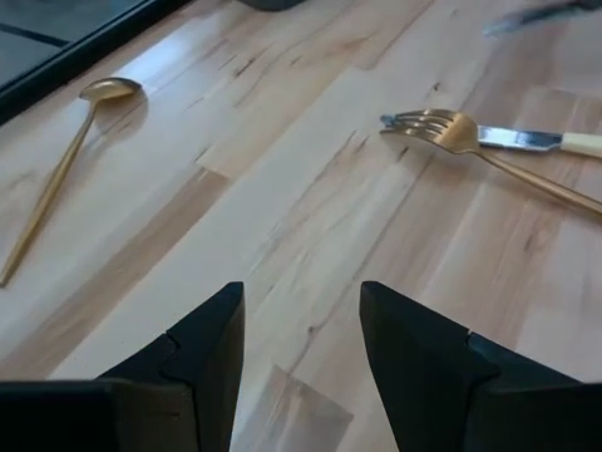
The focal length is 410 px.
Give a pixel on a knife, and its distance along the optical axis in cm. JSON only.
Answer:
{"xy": [523, 139], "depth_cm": 26.0}

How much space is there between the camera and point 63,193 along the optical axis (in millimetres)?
268

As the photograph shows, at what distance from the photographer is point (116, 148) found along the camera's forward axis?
294mm

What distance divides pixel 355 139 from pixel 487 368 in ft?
0.751

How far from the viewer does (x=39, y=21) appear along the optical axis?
97.13 inches

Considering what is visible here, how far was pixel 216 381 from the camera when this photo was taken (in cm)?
6.9

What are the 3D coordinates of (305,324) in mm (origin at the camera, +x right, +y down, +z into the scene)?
(2, 48, 198)

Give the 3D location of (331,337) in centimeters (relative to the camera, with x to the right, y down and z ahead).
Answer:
(1.4, 5.2, 19.3)

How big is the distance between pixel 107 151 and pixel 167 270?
128mm

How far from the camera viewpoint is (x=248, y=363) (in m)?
0.187

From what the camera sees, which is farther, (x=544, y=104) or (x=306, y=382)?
(x=544, y=104)

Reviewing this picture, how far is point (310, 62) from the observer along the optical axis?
1.134 feet

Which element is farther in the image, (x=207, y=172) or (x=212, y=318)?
(x=207, y=172)

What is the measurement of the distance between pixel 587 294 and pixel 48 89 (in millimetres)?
423

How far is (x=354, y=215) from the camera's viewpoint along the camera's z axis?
0.781 feet

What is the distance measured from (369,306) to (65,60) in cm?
38.8

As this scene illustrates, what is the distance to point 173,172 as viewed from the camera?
0.273 metres

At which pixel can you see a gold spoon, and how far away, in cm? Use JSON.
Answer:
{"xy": [59, 175], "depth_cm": 27.6}

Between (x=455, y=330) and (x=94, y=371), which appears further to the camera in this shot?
(x=94, y=371)
